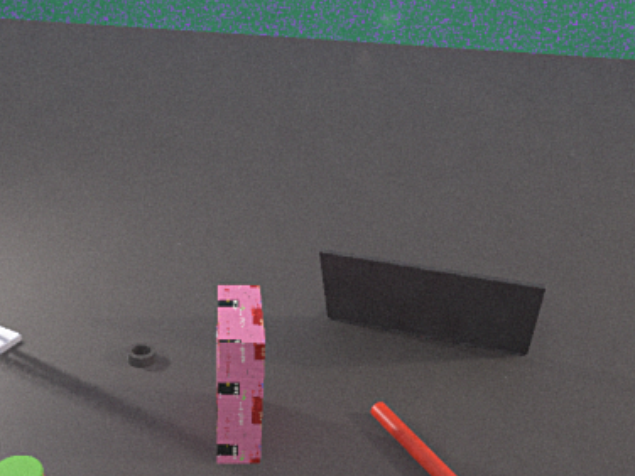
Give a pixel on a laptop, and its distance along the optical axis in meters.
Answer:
(431, 301), 1.453 meters

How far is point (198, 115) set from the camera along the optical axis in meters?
2.654

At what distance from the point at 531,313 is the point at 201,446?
0.559m

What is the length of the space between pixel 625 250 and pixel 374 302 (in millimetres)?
709

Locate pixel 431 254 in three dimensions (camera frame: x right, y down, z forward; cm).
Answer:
(23.6, 3.5, 186.7)

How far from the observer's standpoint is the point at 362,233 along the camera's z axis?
76.34 inches

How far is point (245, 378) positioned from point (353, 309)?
0.426 metres

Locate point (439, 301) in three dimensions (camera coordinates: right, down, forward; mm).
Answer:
(197, 104, 1447)

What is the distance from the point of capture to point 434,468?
1207 millimetres

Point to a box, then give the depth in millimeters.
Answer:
(240,375), 1147 millimeters

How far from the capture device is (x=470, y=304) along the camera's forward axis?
143.2 cm

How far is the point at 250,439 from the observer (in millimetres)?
1195

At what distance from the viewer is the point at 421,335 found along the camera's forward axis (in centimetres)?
155.5

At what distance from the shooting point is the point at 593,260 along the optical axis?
1.885 m

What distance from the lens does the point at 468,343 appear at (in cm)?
153.9
